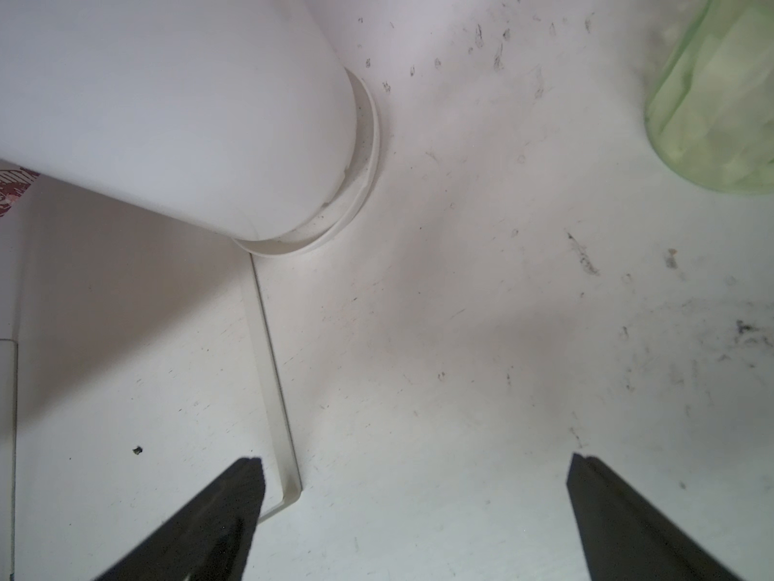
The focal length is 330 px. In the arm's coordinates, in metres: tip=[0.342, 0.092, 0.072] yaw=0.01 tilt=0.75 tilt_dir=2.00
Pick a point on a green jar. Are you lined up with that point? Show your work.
Green jar: pixel (762, 105)
Where the gripper would land if lowered vertically: (464, 431)
Offset right in the picture ~ 0.105 m
Offset up in the picture ~ 0.103 m
Picture right, in the arm's axes = (cos(yaw), sin(yaw)) = (cos(0.01), sin(0.01)) = (1.000, 0.010)
Picture up, in the arm's axes = (-sin(yaw), cos(yaw)) = (-0.010, 1.000)
Move = offset right * picture right + offset up * picture up = 0.105 * (1.000, 0.010) + 0.103 * (-0.010, 1.000) = (0.104, 0.104) m
Goal = tip + move = (0.342, 0.092) + (0.104, 0.104) = (0.446, 0.196) m
Distance to move = sqrt(0.104**2 + 0.104**2) = 0.147 m
Lined up (within 0.02 m)? 0.147 >= 0.02, so no
